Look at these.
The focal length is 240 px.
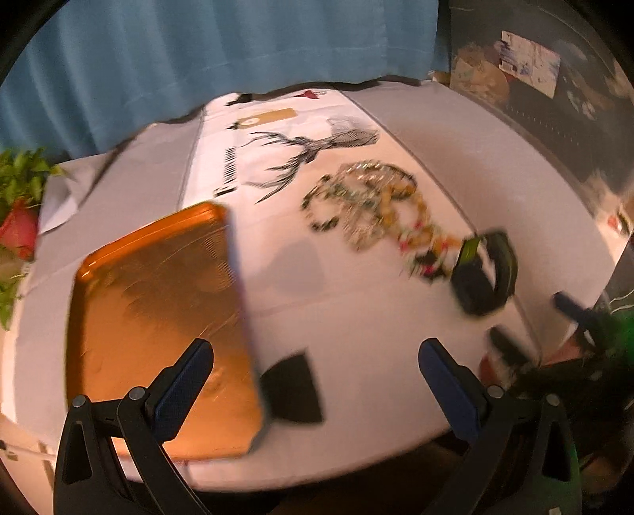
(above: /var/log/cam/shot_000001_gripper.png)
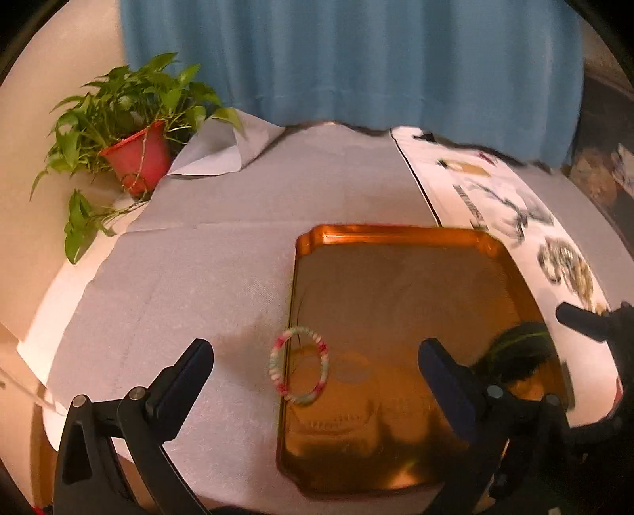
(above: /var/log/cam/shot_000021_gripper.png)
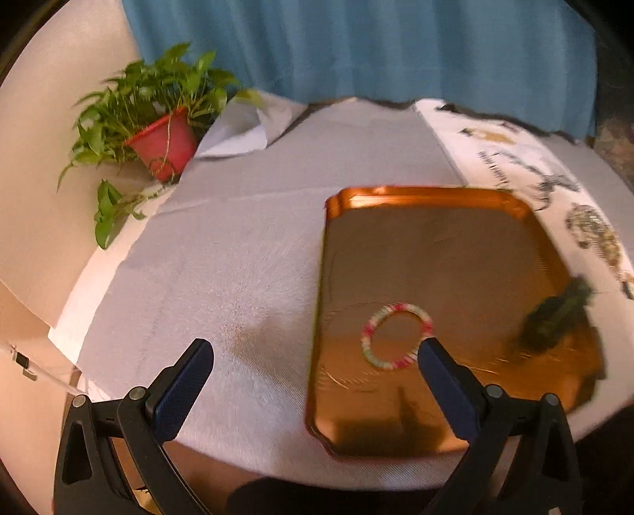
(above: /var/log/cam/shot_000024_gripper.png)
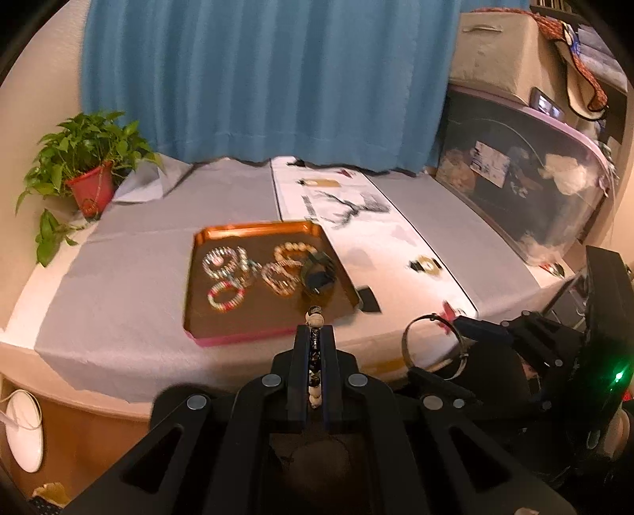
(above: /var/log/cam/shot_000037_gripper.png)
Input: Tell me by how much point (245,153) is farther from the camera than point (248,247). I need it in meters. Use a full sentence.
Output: The range offset of point (245,153) beyond point (248,247) is 0.276m.
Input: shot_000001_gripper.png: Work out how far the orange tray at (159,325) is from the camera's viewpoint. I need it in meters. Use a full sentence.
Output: The orange tray at (159,325) appears at a camera distance of 0.194m.
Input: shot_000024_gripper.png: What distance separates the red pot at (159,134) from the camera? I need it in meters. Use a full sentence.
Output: Looking through the camera, the red pot at (159,134) is about 0.343m away.
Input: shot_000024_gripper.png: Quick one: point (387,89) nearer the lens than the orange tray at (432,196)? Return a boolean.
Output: false
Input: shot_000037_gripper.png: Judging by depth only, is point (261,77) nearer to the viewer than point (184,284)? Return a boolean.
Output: false
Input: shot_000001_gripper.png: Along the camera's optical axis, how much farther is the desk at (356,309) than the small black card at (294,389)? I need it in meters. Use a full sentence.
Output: The depth of the desk at (356,309) exceeds that of the small black card at (294,389) by 0.030m.
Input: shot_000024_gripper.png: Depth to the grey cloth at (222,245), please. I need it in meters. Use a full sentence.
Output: Relative to the camera, the grey cloth at (222,245) sits at a depth of 0.272m.
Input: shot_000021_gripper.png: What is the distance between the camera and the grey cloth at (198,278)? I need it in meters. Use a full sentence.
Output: The grey cloth at (198,278) has a depth from the camera of 0.253m.
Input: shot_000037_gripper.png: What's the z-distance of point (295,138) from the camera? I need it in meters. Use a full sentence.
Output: Point (295,138) has a depth from the camera of 0.757m.
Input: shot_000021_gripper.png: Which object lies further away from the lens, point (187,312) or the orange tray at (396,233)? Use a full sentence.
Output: Of point (187,312) and the orange tray at (396,233), the one sitting further away is the orange tray at (396,233).
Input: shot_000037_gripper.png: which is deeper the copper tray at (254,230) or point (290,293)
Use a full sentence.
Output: For the copper tray at (254,230) versus point (290,293), the deeper object is the copper tray at (254,230).
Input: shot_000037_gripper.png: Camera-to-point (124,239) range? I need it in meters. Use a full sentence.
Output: Point (124,239) has a depth from the camera of 0.421m.
